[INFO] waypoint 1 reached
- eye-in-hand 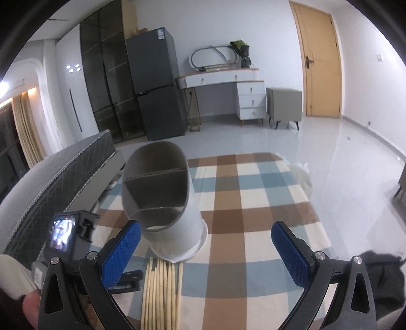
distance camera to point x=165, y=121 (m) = 1.74
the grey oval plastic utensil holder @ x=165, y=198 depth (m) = 0.24
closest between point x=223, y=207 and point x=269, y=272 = point x=269, y=272
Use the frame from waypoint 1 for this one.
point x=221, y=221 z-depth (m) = 0.31
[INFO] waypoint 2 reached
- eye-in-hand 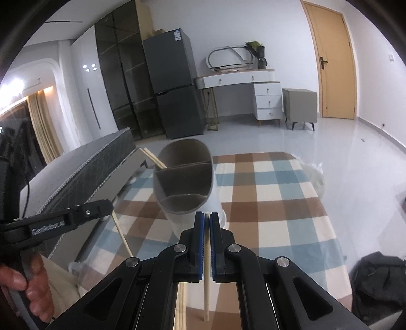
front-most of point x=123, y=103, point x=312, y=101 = point x=312, y=101
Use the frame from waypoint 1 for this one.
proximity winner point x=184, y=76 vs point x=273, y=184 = point x=273, y=184
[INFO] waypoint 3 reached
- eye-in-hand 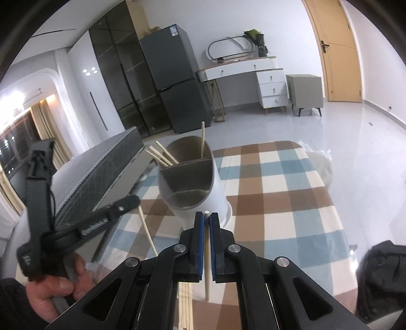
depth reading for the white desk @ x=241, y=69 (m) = 1.41
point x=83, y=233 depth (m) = 0.09
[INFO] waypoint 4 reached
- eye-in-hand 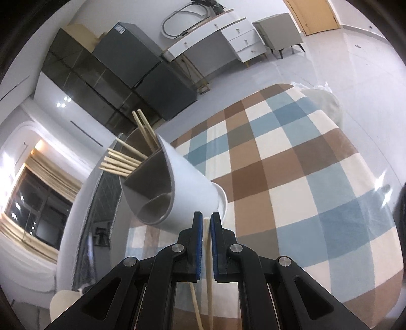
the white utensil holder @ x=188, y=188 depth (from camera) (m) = 0.19
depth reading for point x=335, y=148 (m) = 0.18
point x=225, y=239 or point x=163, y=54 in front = point x=225, y=239
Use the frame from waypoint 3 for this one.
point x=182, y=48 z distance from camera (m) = 1.28
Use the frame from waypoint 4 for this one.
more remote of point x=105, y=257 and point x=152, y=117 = point x=152, y=117
